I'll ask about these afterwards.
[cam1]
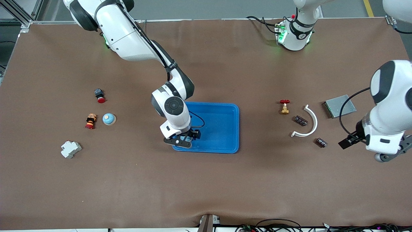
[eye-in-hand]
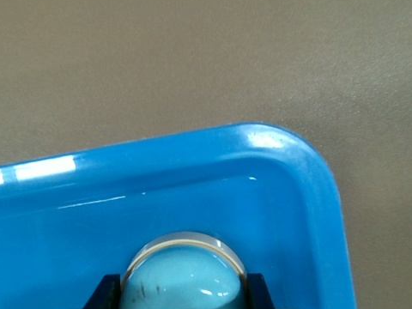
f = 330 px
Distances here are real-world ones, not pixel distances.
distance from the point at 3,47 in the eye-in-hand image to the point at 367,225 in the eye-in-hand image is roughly 20.1 cm
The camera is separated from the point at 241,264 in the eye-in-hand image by 15.2 cm.
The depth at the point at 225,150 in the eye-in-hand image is 13.2 cm.
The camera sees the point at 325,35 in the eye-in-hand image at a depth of 16.0 cm.
